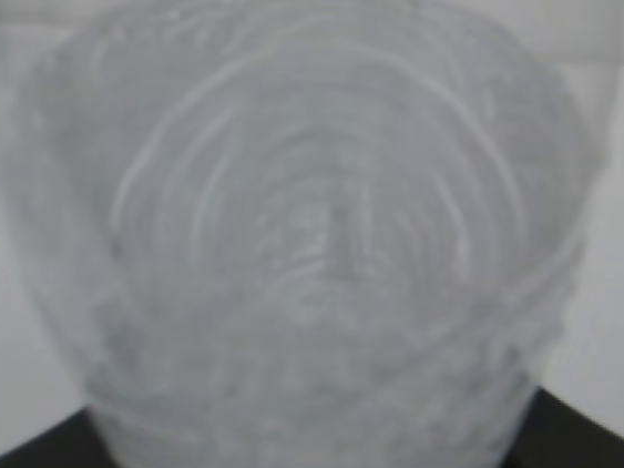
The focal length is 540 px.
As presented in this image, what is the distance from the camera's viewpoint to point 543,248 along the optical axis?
27.3 cm

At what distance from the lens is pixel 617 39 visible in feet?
1.269

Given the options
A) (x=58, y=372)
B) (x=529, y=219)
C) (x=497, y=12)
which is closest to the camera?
(x=58, y=372)

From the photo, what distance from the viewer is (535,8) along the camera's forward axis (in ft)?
1.233

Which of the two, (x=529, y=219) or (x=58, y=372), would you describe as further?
(x=529, y=219)

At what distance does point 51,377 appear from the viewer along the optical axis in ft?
0.712

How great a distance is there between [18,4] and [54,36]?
0.134ft

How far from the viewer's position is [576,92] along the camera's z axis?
1.209 ft

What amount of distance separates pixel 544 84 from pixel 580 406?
0.245 m

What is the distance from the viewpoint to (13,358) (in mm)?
222

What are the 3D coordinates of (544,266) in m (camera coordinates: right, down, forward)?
(0.113, 0.016, 0.265)

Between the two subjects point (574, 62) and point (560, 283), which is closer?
point (560, 283)

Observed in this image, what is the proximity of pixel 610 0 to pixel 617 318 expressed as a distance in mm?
248

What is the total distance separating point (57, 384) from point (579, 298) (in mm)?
221

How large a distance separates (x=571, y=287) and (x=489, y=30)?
219 mm

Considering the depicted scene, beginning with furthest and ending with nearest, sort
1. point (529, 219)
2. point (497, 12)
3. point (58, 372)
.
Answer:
point (497, 12) > point (529, 219) > point (58, 372)

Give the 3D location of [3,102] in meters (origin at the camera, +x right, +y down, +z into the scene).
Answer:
(-0.194, -0.083, 0.346)

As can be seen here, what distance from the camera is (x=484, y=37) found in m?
0.386

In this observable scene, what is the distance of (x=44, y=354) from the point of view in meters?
0.224

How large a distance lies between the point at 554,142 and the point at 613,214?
6.6 cm

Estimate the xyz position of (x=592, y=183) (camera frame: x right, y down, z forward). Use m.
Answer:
(0.158, -0.028, 0.304)

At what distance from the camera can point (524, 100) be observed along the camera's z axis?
0.358 m
